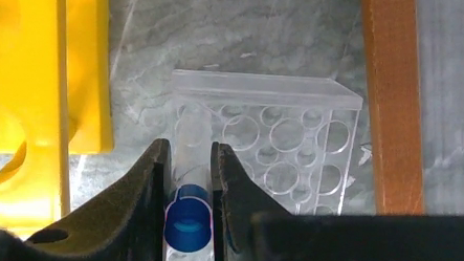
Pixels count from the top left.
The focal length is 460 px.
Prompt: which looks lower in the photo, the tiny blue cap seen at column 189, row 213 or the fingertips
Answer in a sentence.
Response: In the photo, the tiny blue cap seen at column 189, row 213 appears lower than the fingertips.

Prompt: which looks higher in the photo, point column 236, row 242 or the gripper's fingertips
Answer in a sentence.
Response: The gripper's fingertips are higher in the photo.

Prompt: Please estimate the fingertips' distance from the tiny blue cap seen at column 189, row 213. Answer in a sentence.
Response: The tiny blue cap seen at column 189, row 213 is 3.3 cm away.

